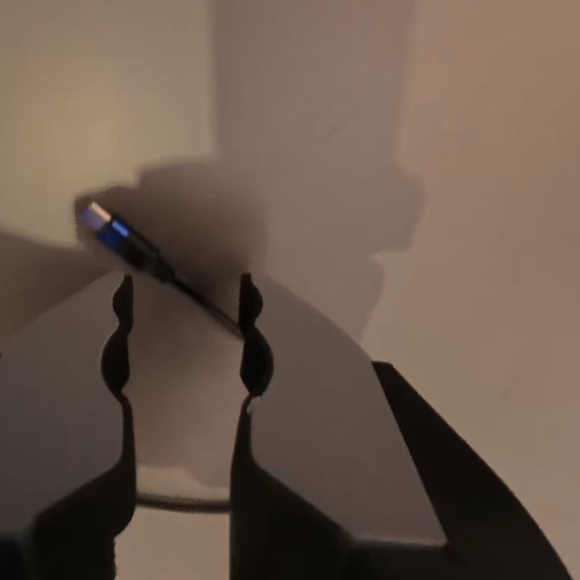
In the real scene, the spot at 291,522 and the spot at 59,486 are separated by 0.034 meters, point to point.
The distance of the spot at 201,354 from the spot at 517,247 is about 0.107 meters.
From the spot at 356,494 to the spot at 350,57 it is 0.106 meters.
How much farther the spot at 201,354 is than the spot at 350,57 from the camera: 0.034 meters.
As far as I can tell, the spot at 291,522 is 0.067 meters from the camera.
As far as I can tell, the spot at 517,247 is 0.166 meters from the camera.
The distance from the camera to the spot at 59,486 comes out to 0.060 meters.
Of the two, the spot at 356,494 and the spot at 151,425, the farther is the spot at 151,425.
